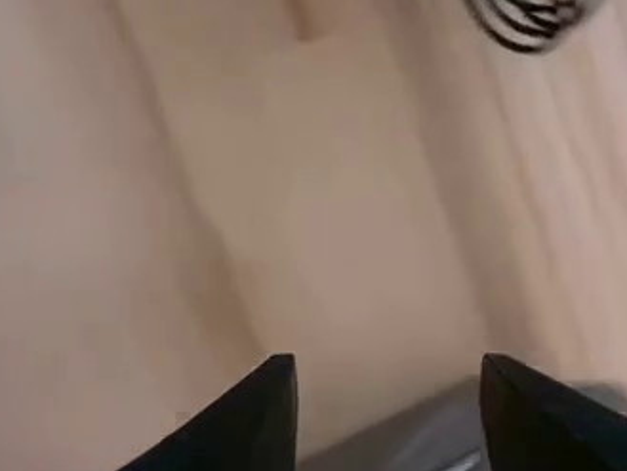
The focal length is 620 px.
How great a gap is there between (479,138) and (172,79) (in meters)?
0.16

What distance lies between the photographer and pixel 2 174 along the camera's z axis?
26.3 centimetres

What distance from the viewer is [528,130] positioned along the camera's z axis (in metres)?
0.33

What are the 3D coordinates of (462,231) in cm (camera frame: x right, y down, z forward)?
(7.7, -0.2, 31.8)

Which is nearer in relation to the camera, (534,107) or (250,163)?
(250,163)

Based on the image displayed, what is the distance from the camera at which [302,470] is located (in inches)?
11.16

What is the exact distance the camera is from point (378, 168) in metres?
0.31

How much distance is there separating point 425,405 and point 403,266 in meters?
0.07

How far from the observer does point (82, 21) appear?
0.28 metres

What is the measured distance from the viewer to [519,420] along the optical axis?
0.283ft

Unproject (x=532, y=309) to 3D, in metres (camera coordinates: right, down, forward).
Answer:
(0.119, 0.040, 0.327)

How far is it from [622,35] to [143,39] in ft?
0.87

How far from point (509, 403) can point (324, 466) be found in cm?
21.3

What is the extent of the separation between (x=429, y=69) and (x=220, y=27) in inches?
4.17

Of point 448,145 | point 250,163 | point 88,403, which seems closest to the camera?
point 88,403

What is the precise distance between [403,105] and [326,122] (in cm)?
4.2

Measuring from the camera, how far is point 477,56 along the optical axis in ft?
1.07

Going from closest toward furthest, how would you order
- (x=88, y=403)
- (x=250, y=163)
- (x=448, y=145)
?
1. (x=88, y=403)
2. (x=250, y=163)
3. (x=448, y=145)

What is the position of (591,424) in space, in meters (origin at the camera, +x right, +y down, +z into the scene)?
(0.035, 0.024, 0.075)

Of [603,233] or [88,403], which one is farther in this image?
[603,233]

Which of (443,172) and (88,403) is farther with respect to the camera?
(443,172)

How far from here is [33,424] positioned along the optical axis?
257mm

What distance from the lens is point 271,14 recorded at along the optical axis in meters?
0.30
